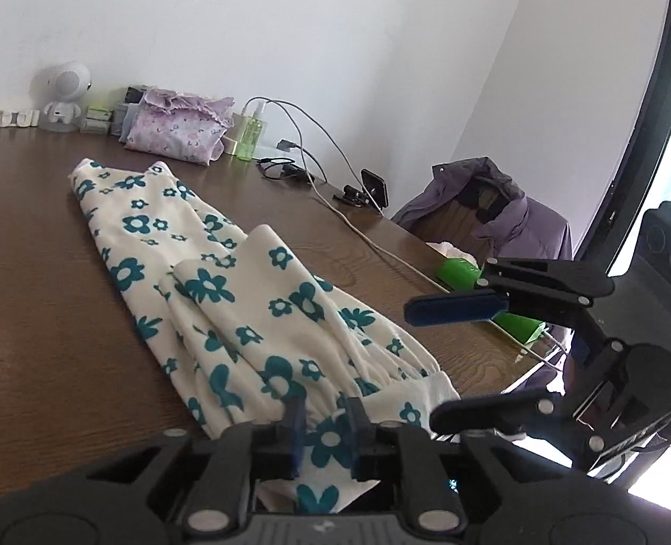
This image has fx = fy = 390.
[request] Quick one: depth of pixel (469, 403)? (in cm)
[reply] approx. 15.3 cm
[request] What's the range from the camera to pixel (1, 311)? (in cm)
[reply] approx. 16.5 cm
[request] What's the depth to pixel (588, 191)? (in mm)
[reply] approx. 1119 mm
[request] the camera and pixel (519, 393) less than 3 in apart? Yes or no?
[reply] no
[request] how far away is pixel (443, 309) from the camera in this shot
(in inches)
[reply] approx. 8.1 in
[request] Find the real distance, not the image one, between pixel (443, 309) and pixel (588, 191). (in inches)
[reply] approx. 49.3 in
